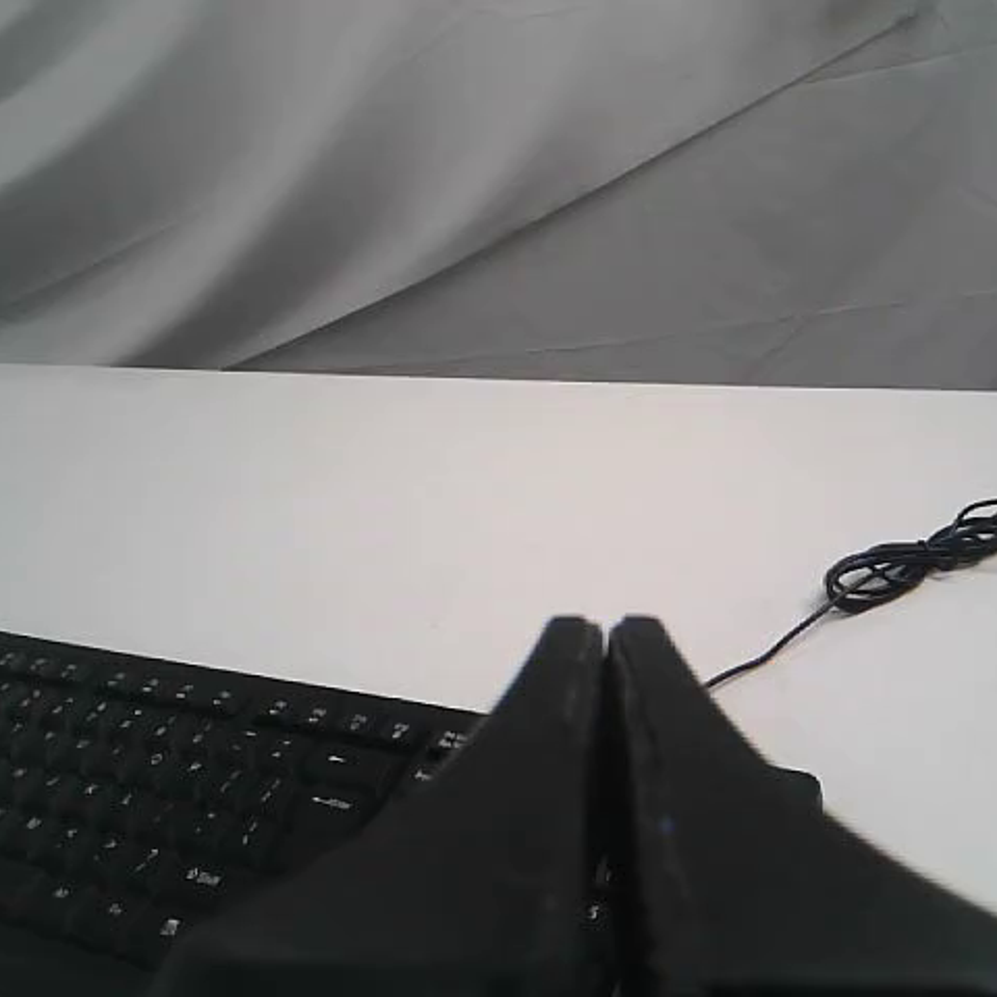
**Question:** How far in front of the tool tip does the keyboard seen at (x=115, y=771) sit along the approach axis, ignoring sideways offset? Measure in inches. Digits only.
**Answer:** 8.8

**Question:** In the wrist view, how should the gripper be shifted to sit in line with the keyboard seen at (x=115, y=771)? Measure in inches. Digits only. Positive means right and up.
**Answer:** -7.0, -6.7

